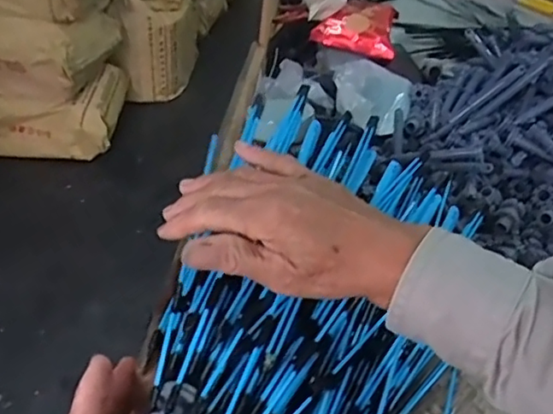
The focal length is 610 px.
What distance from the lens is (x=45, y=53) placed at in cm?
179.0

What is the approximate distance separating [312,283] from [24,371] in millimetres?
1220

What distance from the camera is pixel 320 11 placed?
2.751ft

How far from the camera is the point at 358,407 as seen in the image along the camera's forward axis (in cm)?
34.4

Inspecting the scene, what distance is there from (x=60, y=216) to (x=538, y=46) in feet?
4.76

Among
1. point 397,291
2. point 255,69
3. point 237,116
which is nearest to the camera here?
point 397,291

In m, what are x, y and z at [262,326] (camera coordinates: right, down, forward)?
(-0.007, 0.066, 0.333)

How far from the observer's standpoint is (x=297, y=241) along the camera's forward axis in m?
0.32

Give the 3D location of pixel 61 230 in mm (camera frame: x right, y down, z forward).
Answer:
(-601, 67, 1731)

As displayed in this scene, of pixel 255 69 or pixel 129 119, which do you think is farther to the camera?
pixel 129 119

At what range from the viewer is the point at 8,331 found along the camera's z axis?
1441 mm

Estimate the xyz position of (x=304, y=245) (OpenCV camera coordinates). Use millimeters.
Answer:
(15, 20, 320)

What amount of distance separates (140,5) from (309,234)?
202.6 centimetres

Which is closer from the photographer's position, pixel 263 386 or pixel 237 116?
pixel 263 386

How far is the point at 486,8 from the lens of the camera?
1.15 meters

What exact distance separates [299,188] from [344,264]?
5.1 cm

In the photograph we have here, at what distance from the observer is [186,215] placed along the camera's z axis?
1.153 ft

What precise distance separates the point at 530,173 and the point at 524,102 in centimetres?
8.2

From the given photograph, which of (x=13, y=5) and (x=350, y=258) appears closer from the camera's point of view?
(x=350, y=258)

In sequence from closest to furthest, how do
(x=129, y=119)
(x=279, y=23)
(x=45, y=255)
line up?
(x=279, y=23) → (x=45, y=255) → (x=129, y=119)

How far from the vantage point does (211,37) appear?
8.977ft

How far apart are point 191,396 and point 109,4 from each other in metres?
2.13

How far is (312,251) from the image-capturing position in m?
0.32
